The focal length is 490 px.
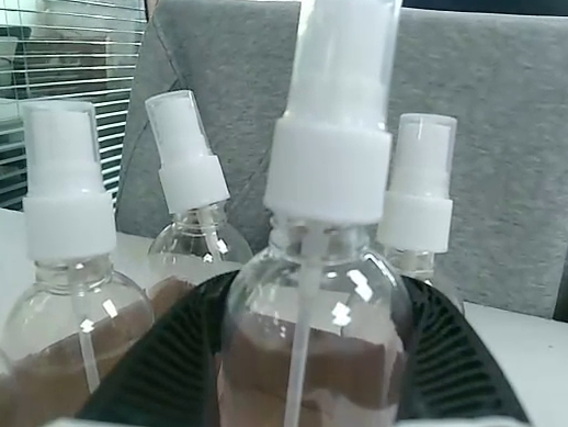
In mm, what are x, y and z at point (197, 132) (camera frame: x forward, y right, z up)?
(181, -31, 29)

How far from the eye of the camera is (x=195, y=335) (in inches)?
4.14

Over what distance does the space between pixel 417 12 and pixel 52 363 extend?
0.273 m

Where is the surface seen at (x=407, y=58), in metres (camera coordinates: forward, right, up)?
(0.302, 0.076, 0.096)

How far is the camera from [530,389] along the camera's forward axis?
26.5 centimetres

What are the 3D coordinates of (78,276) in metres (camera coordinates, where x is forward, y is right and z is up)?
(0.135, -0.054, -0.016)

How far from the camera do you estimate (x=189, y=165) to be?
0.175 meters

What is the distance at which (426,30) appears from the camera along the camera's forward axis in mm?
295

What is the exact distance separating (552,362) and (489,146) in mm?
136

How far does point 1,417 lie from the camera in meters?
0.117

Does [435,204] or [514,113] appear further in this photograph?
[514,113]

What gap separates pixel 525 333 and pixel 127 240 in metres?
0.328

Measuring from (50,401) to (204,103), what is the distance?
0.308 m

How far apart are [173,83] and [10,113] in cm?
66.8

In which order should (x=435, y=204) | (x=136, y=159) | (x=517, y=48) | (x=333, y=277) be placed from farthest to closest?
1. (x=136, y=159)
2. (x=517, y=48)
3. (x=435, y=204)
4. (x=333, y=277)

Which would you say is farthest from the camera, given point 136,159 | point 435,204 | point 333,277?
point 136,159

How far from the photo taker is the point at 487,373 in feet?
0.295

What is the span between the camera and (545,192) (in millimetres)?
295

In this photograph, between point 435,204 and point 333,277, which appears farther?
point 435,204

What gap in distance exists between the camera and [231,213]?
1.381 feet

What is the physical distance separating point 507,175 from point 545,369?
0.118 meters

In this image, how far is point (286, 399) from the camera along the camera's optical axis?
0.105 metres

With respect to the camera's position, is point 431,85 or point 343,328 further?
point 431,85
